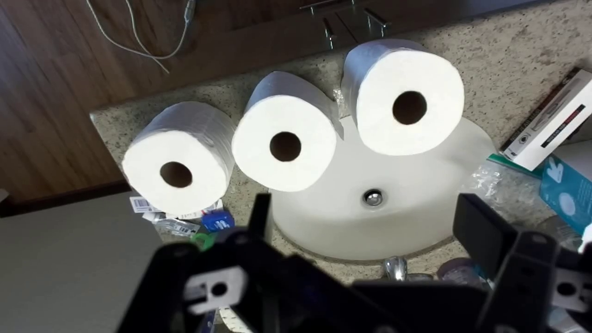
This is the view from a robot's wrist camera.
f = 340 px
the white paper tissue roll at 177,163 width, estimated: 0.167 m
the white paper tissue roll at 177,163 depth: 0.476 m
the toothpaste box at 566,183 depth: 0.539 m
